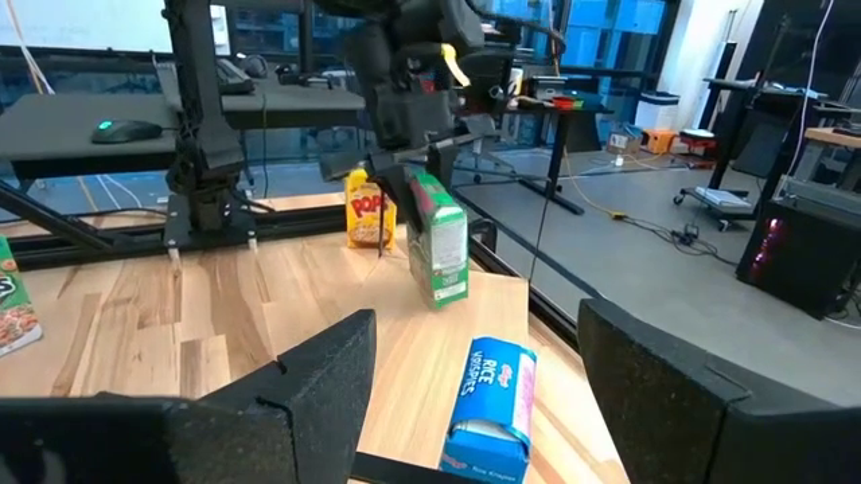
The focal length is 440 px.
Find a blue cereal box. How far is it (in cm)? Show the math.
Pixel: (486, 449)
Edge pixels: (456, 402), (530, 420)
Size in the image = sqrt((530 - 456)^2 + (420 - 402)^2) = 76 px
Physical size ≈ 3.4 cm
Distance = focal length * physical size / size in the image = 440 * 3.4 / 76 = 19.7 cm
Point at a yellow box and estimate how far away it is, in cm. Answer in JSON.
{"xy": [366, 196], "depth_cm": 66.7}
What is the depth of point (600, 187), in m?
4.042
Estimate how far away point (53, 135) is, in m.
0.915
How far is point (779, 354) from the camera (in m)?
1.967
